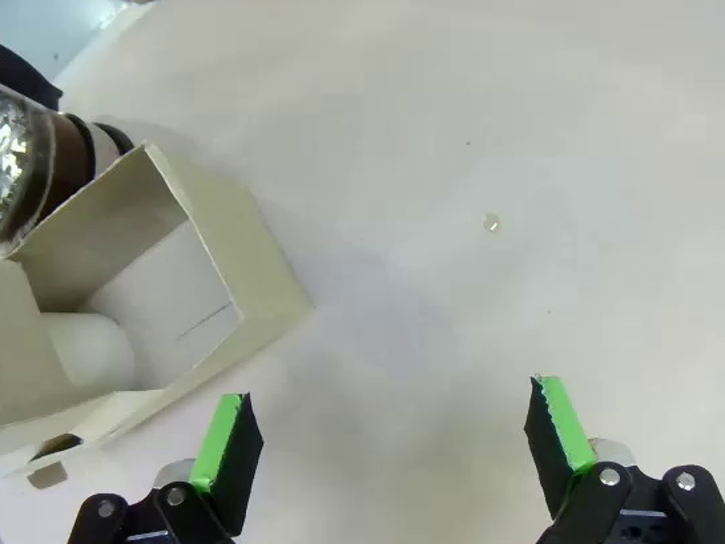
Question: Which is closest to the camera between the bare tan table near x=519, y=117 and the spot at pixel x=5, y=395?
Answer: The spot at pixel x=5, y=395.

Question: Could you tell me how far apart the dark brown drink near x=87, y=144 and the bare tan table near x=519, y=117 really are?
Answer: About 22.4 cm.

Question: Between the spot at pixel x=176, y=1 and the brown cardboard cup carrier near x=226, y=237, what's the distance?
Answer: About 20.7 cm.

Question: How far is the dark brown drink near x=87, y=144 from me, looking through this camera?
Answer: About 21.3 cm.

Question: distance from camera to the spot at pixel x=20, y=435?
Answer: About 12.9 cm.

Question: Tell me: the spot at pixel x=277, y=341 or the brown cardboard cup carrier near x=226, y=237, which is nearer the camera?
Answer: The brown cardboard cup carrier near x=226, y=237.

